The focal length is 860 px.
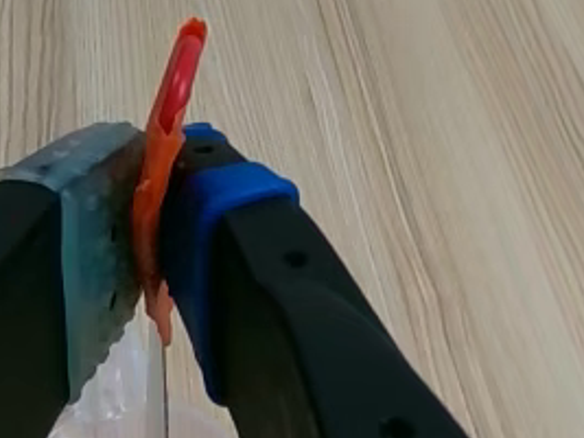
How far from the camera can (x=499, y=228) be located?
0.48m

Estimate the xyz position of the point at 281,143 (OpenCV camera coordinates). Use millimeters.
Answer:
(-7, -43, 487)

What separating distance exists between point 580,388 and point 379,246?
4.75 inches

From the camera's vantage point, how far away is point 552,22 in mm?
579

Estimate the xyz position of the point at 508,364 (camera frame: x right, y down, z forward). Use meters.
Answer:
(0.107, 0.071, 0.442)

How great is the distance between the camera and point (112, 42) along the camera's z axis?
0.50m

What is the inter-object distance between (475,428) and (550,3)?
1.024 feet

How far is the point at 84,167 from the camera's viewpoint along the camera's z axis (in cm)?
10.9

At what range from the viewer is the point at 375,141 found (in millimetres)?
500

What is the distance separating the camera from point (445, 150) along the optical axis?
0.51 metres

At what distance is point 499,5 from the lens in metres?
0.58

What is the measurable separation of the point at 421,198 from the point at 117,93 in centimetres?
18.2

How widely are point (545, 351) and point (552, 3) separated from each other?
262 mm

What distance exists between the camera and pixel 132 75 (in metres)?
0.49

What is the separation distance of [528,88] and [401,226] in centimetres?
14.3

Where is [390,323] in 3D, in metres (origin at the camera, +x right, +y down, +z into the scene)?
(0.049, 0.051, 0.442)

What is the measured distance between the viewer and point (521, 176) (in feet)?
1.66
